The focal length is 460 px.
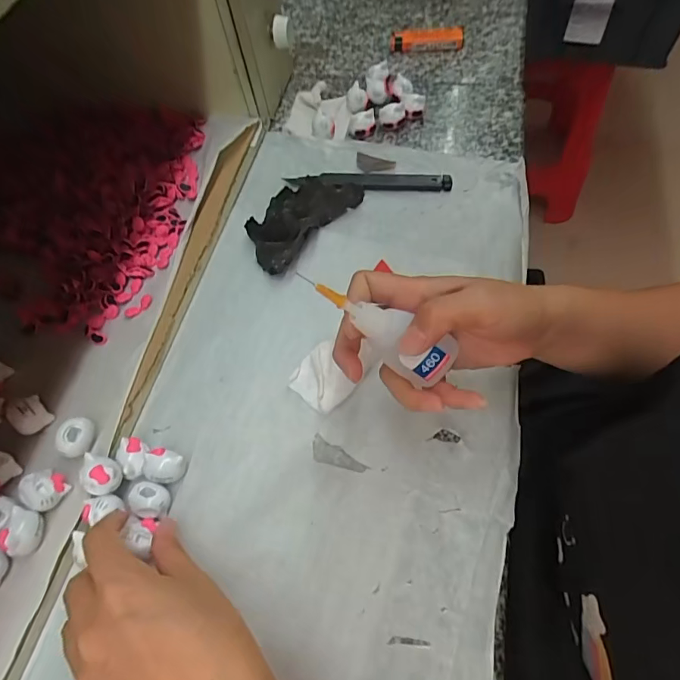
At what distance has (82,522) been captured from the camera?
0.279 metres

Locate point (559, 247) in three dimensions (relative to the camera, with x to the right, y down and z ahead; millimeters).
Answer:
(695, -292, 1445)

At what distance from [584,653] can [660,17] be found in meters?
1.103

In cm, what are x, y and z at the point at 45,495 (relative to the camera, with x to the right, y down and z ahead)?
(-17.8, 9.4, 27.5)

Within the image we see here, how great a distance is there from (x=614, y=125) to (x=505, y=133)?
1.170m

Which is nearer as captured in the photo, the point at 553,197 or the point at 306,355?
the point at 306,355

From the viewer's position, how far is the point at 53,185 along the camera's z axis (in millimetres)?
391

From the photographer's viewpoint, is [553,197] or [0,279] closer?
[0,279]

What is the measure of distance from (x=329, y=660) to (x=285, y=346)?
19.5cm

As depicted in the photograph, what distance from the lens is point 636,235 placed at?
1.707 metres

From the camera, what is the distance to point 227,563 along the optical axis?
10.81 inches

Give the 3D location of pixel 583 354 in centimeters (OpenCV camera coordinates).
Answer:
(15.2, 0.9, 28.4)

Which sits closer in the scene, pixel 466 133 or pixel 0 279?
pixel 0 279

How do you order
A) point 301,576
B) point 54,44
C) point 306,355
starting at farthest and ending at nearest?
point 54,44, point 306,355, point 301,576

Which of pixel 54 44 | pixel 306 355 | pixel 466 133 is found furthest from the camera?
pixel 54 44

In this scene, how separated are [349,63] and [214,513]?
482mm

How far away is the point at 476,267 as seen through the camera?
14.22 inches

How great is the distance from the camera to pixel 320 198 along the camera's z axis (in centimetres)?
39.1

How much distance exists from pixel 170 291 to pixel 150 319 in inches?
1.07

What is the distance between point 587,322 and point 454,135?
0.825 ft

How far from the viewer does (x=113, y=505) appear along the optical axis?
280mm

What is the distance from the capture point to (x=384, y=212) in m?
0.397

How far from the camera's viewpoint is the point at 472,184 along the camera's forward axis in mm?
404
